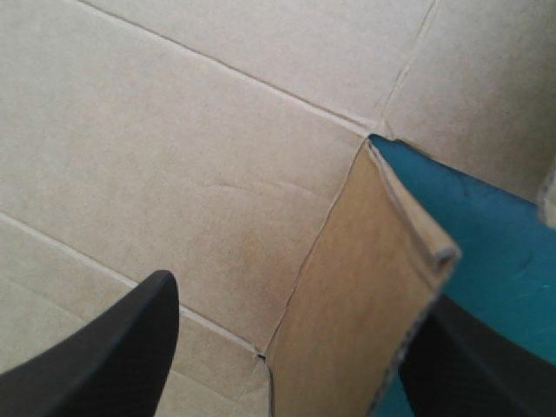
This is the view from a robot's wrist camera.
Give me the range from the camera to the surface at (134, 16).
About 0.170 m
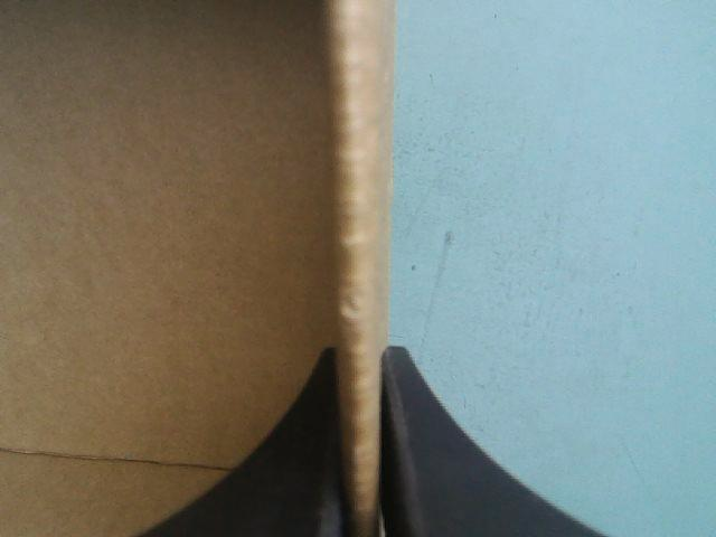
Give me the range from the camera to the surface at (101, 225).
About 0.160 m
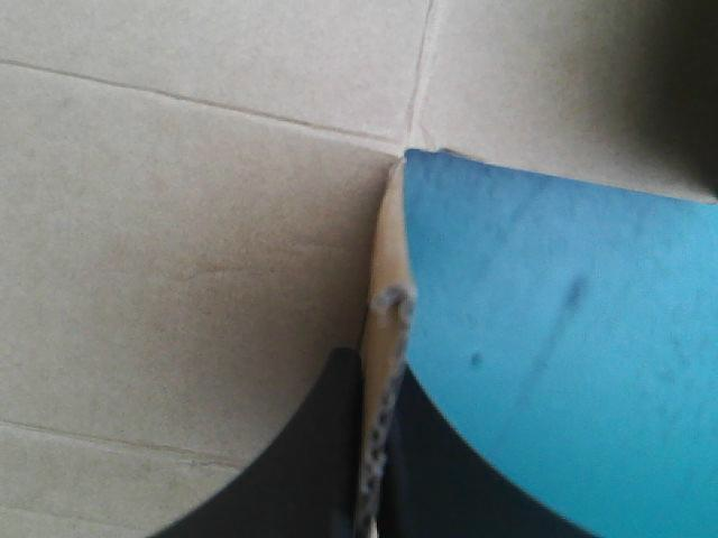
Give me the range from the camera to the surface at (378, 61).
About 0.158 m
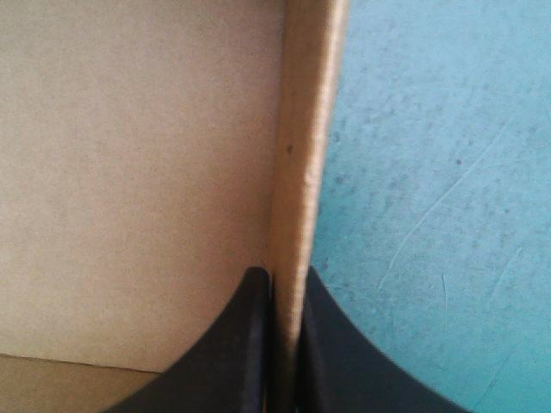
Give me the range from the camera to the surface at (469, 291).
About 0.195 m
